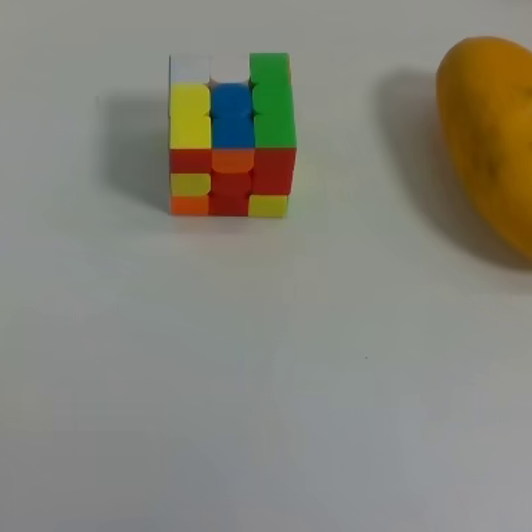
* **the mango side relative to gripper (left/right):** right
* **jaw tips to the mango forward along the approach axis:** 14.0 cm
